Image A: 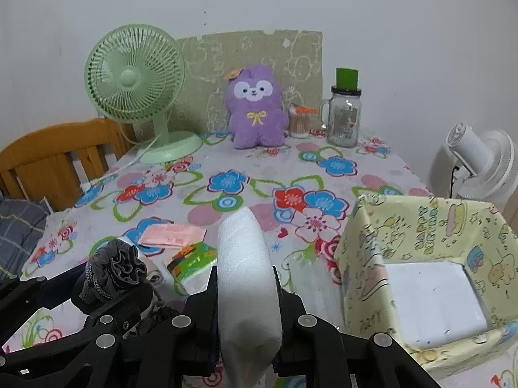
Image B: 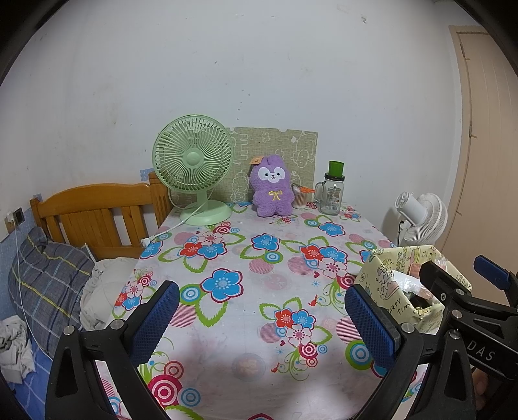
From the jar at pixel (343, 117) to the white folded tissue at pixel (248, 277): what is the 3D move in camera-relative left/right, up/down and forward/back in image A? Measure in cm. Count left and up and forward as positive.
[22.7, -23.6, -41.3]

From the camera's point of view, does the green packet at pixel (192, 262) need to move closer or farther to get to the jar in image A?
farther

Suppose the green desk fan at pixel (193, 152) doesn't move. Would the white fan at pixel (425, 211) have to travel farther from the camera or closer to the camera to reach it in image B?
closer

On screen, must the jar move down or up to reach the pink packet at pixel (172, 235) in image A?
down

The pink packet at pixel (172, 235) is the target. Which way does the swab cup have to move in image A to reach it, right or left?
left

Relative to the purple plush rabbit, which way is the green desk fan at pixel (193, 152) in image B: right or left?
left

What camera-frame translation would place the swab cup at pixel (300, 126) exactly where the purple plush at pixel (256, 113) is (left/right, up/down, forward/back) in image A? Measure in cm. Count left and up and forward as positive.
[11.3, 0.7, -5.4]

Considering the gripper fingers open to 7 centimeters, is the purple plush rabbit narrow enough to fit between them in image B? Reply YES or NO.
NO

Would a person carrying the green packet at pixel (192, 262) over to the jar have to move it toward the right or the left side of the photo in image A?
right

